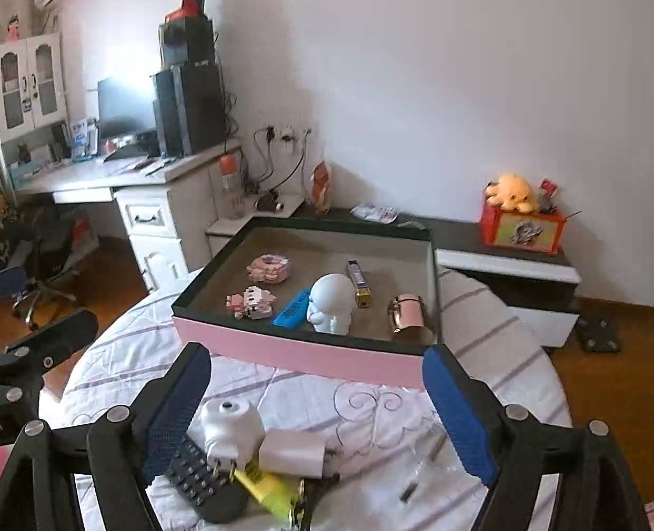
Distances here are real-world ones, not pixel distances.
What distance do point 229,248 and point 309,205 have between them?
104.3 cm

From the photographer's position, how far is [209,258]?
1285 millimetres

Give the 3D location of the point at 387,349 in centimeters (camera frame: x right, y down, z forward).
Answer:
(5.3, 7.3, 27.4)

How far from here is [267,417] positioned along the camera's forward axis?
0.884 ft

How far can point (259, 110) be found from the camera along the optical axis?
1293mm

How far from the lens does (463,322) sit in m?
0.362

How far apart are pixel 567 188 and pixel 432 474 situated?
1.402 metres

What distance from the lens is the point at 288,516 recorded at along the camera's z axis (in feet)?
0.598

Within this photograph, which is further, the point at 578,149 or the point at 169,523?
the point at 578,149

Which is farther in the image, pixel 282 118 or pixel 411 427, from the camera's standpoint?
pixel 282 118

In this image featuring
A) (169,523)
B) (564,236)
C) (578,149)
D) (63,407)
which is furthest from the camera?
(564,236)

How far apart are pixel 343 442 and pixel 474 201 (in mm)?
1258

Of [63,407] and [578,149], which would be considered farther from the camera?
[578,149]

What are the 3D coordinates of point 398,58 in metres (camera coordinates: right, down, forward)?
(0.282, -0.797, 1.047)

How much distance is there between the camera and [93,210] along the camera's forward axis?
193.9 centimetres

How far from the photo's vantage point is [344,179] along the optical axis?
1.370 meters

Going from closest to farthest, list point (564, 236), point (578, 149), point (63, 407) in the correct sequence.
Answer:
point (63, 407) → point (578, 149) → point (564, 236)

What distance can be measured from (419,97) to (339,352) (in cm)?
115.5

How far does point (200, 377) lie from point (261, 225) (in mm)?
420

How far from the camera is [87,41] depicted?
48.85 inches

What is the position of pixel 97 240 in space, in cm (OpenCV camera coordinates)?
(-175.5, -19.0, 203.2)

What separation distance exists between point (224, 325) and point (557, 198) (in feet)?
4.700

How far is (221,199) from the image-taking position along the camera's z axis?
126.6 centimetres
